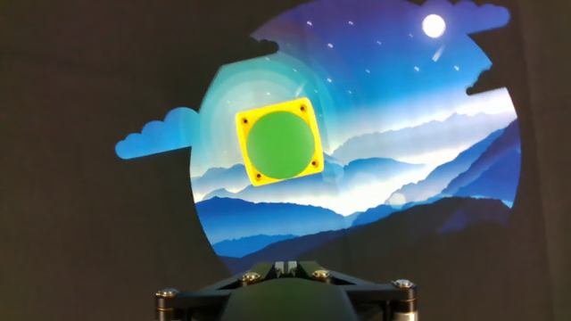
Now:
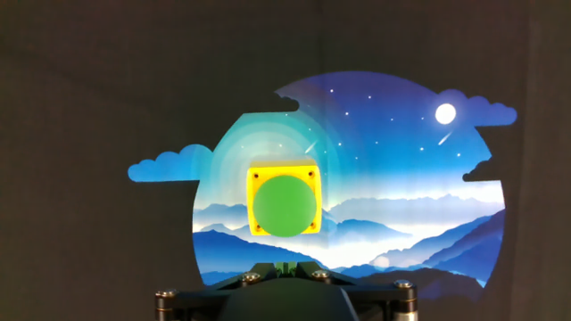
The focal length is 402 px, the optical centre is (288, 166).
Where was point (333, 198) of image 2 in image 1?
[333, 140]
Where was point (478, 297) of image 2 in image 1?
[507, 219]
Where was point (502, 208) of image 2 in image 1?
[515, 117]
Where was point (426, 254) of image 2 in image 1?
[443, 182]
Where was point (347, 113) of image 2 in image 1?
[329, 45]
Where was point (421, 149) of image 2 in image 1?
[416, 69]
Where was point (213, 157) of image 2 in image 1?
[200, 118]
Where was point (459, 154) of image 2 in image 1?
[457, 68]
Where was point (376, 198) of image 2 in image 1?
[380, 131]
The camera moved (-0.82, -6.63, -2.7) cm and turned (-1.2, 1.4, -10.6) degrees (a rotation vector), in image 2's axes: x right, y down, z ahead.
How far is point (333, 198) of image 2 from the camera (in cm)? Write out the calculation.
In image 1: (333, 140)
Lens distortion: small
Without the rotation = (333, 140) rotated by (1.2, -1.4, 10.6) degrees = (328, 139)
Disparity in y = 139 - 198 = -59 px
Pixels from centre = 139 - 166 = -27 px
Depth = (focal length × move down - pixels from centre × move ahead) / disparity = (402 × (-6.63) - (-27) × (-2.7)) / (-59) = (-2665.26 - 72.9) / (-59) = -2738.16 / (-59) = 46.4 cm
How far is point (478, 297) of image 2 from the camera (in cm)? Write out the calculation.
In image 1: (507, 219)
Lens distortion: small
Without the rotation = (507, 219) rotated by (1.2, -1.4, 10.6) degrees = (481, 248)
Disparity in y = 248 - 297 = -49 px
Pixels from centre = 248 - 166 = 82 px
Depth = (focal length × move down - pixels from centre × move ahead) / disparity = (402 × (-6.63) - 82 × (-2.7)) / (-49) = (-2665.26 - (-221.4)) / (-49) = -2443.86 / (-49) = 49.9 cm
